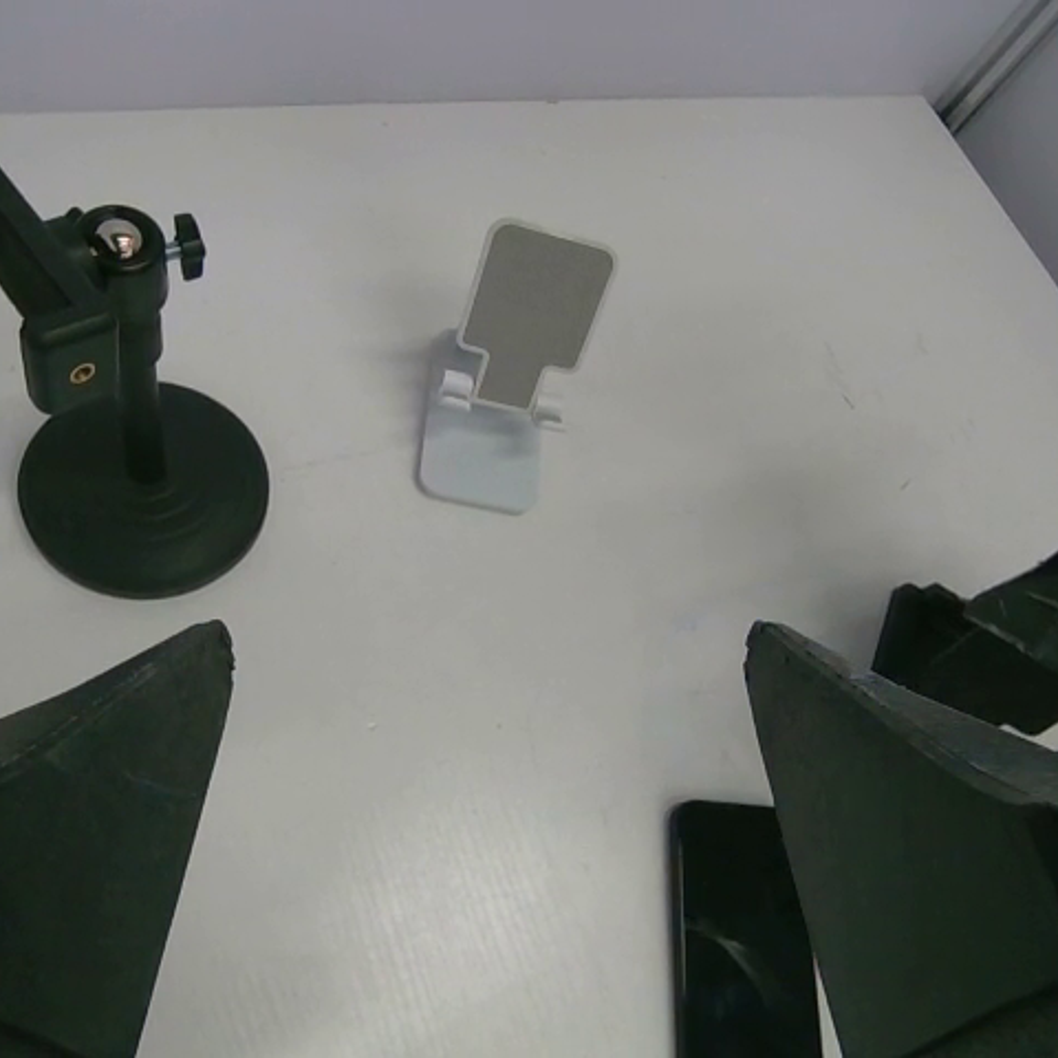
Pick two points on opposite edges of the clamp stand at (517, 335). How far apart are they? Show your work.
True span ≈ 14.4 cm
Endpoints: (463, 503), (550, 235)
Span in pixels = √((550 − 463)² + (503 − 235)²) = 282 px
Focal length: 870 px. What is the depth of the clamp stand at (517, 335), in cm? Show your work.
Distance from the camera = focal length × true span / span in pixels = 870 × 14.4 / 282 = 44.4 cm
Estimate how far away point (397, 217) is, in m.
0.534
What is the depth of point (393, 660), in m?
0.418
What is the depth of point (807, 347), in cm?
59.8
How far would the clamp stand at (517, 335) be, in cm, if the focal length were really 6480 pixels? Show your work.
Distance from the camera = focal length × true span / span in pixels = 6480 × 14.4 / 282 = 330.9 cm
